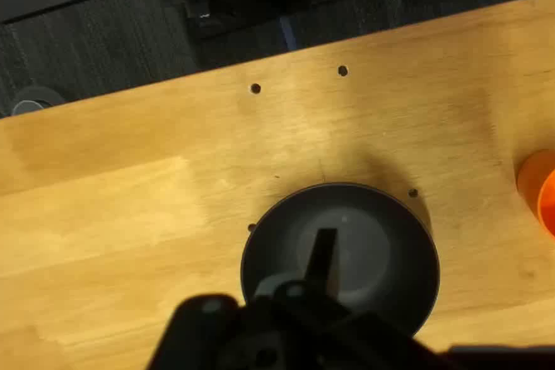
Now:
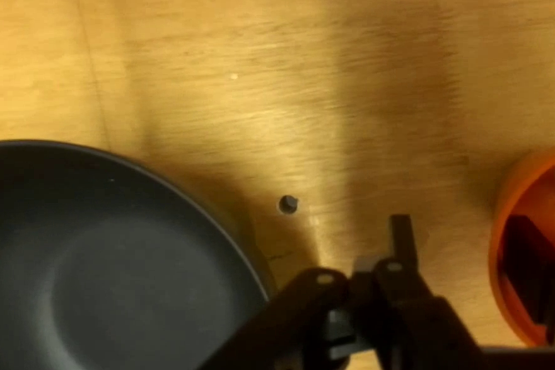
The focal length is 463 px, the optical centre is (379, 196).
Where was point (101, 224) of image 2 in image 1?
[324, 212]
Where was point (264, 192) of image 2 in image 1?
[401, 188]
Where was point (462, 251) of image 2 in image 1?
[501, 207]
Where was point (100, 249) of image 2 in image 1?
[323, 224]
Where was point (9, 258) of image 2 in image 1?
[285, 233]
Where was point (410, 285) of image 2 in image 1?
on the gripper
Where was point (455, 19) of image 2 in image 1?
[492, 95]
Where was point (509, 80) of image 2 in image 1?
[520, 122]
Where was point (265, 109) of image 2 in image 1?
[400, 148]
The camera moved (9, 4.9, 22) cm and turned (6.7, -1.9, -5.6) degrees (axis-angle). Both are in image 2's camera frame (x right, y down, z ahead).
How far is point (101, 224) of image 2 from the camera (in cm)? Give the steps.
Match in image 1: (324, 212)
Lens distortion: small
Without the rotation = (324, 212) rotated by (-6.7, 1.9, 5.6) degrees = (335, 262)
Parallax in x = 335 − 101 = 234 px
Pixels from centre = 335 − 379 = -44 px
Depth = (focal length × move right − pixels from centre × move ahead) ÷ parallax = (463 × 9 − (-44) × 22) ÷ 234 = (4167 − (-968)) ÷ 234 = 5135 ÷ 234 = 21.9 cm
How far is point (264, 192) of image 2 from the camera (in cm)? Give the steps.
Match in image 1: (401, 188)
Lens distortion: small
Without the rotation = (401, 188) rotated by (-6.7, 1.9, 5.6) degrees = (415, 245)
Parallax in x = 415 − 264 = 151 px
Pixels from centre = 415 − 379 = 36 px
Depth = (focal length × move right − pixels from centre × move ahead) ÷ parallax = (463 × 9 − 36 × 22) ÷ 151 = (4167 − 792) ÷ 151 = 3375 ÷ 151 = 22.4 cm
